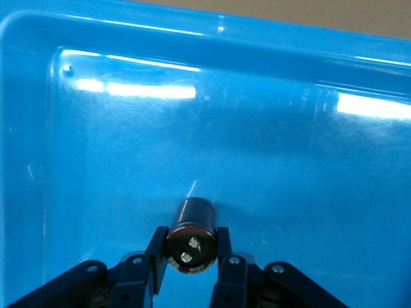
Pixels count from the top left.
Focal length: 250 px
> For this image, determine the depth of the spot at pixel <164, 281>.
19.5 centimetres
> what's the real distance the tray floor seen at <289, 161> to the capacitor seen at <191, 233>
8.2 centimetres
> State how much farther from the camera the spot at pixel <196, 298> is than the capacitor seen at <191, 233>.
5.6 centimetres
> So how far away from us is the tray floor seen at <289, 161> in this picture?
17.1 centimetres
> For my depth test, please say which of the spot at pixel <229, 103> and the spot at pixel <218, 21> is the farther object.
the spot at pixel <229, 103>
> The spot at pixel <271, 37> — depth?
13.0 centimetres
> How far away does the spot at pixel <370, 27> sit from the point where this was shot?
15.2 centimetres
